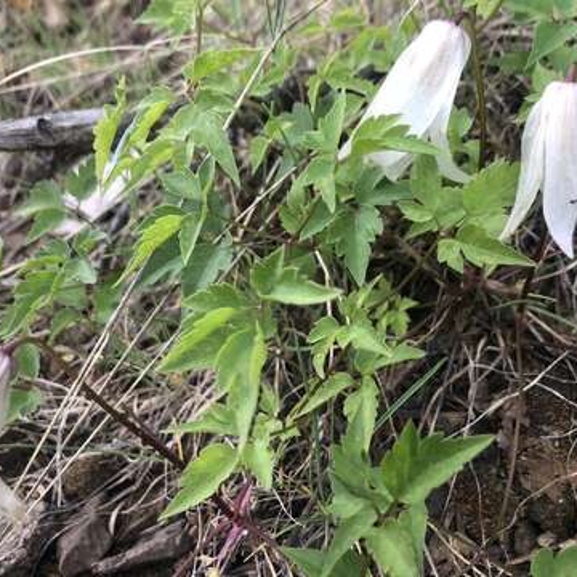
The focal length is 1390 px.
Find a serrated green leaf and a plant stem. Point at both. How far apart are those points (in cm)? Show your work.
Serrated green leaf: pixel (242, 377), depth ≈ 32.8 cm
Plant stem: pixel (521, 377), depth ≈ 39.1 cm
Offset across the image ≈ 7.4 cm
Depth offset = 39.1 - 32.8 = 6.3 cm
Total distance = √(offset across the image² + depth offset²) = √(7.4² + 6.3²) = 9.7 cm
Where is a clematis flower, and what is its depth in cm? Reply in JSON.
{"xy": [558, 162], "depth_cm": 35.2}
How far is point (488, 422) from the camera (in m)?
0.403
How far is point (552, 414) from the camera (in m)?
0.399
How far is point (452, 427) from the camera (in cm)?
40.3
